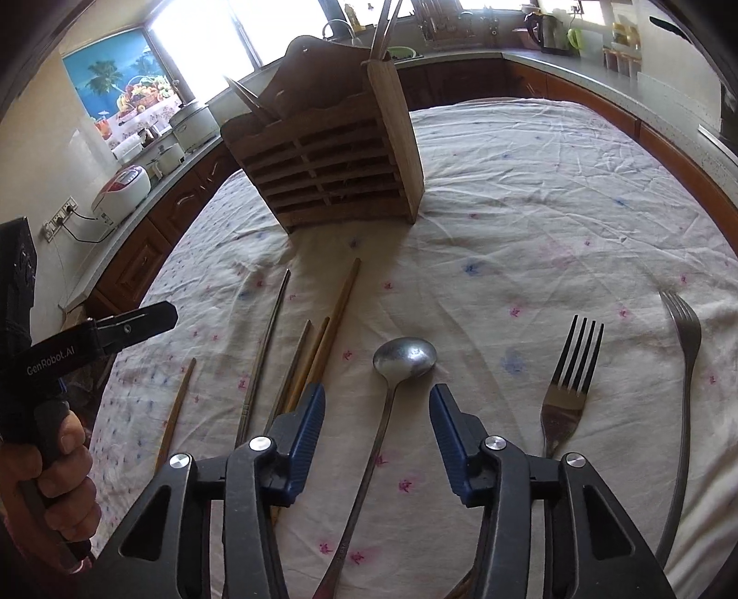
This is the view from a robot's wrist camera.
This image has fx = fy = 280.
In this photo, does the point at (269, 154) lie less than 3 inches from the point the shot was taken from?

no

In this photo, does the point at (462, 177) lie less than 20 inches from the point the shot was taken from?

yes

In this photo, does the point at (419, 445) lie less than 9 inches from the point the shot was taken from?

yes

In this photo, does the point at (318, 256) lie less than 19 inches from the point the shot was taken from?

yes

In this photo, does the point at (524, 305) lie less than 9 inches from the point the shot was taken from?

yes

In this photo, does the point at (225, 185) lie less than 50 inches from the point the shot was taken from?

yes

